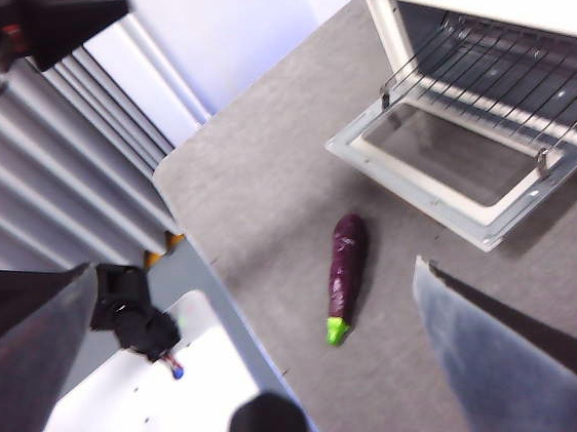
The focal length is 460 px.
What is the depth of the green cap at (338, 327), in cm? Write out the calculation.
Real span ≈ 3.1 cm
Endpoints: (338, 317), (338, 344)
Span in pixels = 344 − 317 = 27 px
Depth = focal length × real span / span in pixels = 460 × 3.1 / 27 = 52.8 cm
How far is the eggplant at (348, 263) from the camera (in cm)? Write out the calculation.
Real span ≈ 15.6 cm
Endpoints: (342, 340), (352, 214)
Span in pixels = √((352 − 342)² + (340 − 214)²) = 126 px
Depth = focal length × real span / span in pixels = 460 × 15.6 / 126 = 57.0 cm
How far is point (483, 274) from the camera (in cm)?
51.2
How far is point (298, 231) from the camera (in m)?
0.67
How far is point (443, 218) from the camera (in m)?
0.53
